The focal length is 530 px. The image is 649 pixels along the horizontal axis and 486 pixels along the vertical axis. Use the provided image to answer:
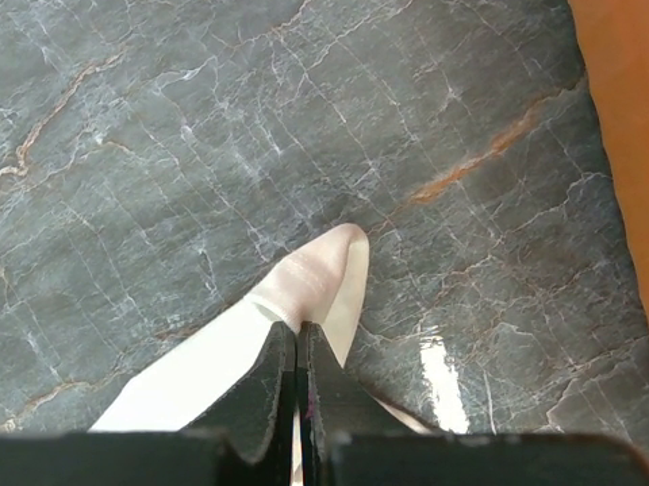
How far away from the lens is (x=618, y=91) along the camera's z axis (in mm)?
152

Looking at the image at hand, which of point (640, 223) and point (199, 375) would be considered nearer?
point (640, 223)

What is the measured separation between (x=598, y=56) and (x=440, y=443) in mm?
161

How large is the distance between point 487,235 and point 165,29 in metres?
0.145

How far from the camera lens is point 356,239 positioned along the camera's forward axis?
19.6cm

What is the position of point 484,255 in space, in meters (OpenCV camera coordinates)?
(0.059, 0.005, 0.197)

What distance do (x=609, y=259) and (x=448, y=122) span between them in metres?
0.077

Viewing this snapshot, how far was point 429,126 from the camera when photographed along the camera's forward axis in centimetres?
19.9

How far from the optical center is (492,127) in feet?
0.648

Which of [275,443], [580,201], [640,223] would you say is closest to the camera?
[275,443]

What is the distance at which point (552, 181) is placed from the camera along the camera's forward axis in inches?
7.73

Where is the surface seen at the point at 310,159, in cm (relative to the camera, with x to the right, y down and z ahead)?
(-0.6, -3.1, 20.1)

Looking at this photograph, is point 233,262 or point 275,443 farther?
point 233,262

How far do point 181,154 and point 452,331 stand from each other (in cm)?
12.3

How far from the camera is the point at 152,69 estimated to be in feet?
0.670

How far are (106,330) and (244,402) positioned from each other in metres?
0.138

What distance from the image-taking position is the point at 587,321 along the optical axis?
7.68 inches

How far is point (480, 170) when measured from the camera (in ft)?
0.648

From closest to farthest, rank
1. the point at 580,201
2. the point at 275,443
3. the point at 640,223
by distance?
the point at 275,443 < the point at 640,223 < the point at 580,201

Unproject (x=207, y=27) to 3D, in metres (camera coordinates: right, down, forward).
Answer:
(-0.045, -0.082, 0.203)

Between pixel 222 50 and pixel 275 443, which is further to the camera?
pixel 222 50

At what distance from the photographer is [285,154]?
20.1 cm

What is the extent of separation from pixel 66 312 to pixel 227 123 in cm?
9.8
